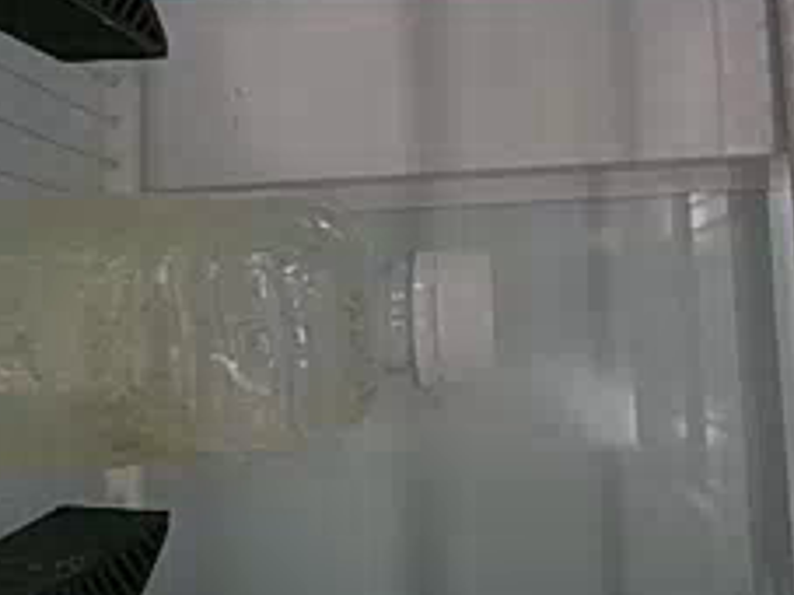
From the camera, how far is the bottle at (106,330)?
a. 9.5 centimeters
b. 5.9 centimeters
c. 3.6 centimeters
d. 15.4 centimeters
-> d
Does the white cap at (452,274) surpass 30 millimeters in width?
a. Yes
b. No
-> b
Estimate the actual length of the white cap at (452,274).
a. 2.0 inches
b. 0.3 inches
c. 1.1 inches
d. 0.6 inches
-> c
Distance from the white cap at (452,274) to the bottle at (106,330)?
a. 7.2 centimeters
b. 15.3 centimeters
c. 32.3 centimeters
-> a
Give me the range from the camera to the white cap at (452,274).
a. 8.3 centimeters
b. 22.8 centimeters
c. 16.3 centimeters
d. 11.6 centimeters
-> c
